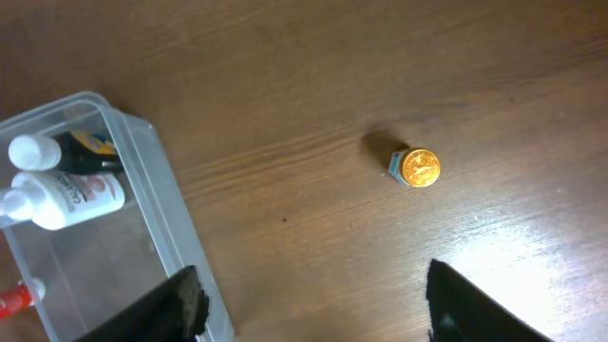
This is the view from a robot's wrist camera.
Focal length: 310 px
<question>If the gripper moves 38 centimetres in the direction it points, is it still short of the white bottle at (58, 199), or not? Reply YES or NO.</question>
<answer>NO.</answer>
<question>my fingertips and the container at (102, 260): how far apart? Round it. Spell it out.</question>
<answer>Thirty-nine centimetres.</answer>
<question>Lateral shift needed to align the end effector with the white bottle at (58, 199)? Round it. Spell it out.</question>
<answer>Twenty-two centimetres to the left.</answer>
